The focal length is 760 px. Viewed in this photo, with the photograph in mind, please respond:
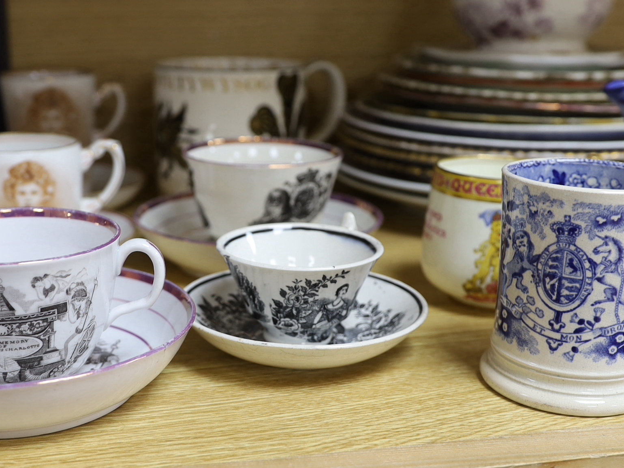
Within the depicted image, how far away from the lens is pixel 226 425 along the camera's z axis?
1.51 feet

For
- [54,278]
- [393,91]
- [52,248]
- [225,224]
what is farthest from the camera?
[393,91]

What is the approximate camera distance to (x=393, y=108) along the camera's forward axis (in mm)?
812

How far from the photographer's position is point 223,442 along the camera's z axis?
0.44 m

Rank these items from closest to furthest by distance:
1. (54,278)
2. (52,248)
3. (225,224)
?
(54,278), (52,248), (225,224)

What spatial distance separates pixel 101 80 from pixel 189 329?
0.57m

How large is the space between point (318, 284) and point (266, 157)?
0.29 metres

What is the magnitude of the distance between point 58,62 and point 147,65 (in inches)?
4.3

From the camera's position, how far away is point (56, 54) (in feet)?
3.09

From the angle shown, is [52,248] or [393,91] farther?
[393,91]

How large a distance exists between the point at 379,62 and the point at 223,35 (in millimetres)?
215

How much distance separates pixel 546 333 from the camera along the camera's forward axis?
48cm

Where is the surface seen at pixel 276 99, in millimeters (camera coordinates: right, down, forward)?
(-39, -150, 847)

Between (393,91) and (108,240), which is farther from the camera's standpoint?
(393,91)

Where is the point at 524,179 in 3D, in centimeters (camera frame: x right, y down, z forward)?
(13, -3, 47)

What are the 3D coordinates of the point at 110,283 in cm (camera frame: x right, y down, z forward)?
(-13, 3, 47)

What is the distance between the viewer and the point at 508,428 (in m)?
0.46

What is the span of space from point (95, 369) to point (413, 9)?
0.73 metres

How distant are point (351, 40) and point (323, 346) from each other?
2.05 ft

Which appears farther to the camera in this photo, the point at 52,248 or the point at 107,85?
the point at 107,85

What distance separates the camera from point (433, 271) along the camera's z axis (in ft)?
2.11

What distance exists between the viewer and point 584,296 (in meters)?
0.46

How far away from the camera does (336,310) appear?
54 centimetres
